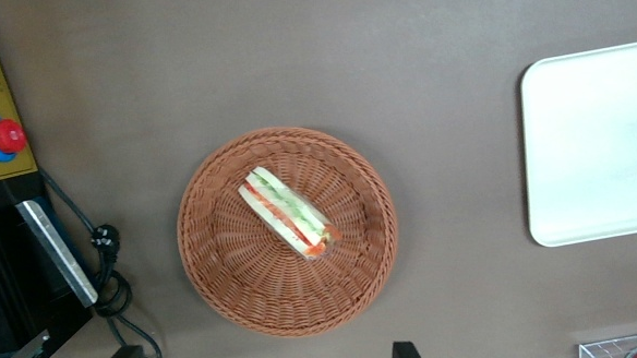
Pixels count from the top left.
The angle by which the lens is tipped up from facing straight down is 10°.
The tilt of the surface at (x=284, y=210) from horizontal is 48°.
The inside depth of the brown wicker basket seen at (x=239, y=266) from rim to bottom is 4.8 cm.
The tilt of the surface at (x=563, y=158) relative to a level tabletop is 0°.
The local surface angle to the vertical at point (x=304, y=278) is 88°.
